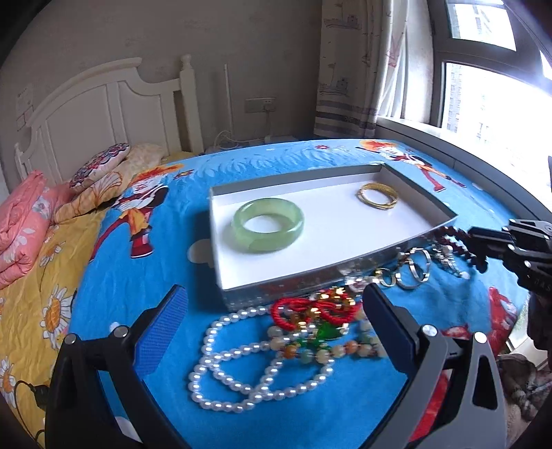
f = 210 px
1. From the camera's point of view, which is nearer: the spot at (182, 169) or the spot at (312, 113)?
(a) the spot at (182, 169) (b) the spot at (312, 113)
a
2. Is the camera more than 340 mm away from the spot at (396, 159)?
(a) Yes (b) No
a
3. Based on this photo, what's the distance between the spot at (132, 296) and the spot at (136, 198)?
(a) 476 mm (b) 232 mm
b
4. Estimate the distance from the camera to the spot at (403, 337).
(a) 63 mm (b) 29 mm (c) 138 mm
a
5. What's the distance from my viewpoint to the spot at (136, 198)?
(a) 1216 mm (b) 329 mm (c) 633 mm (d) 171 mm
b
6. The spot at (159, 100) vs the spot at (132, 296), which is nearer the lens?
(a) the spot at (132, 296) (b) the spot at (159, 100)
a
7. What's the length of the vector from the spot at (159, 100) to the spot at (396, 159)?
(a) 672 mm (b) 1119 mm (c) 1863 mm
b
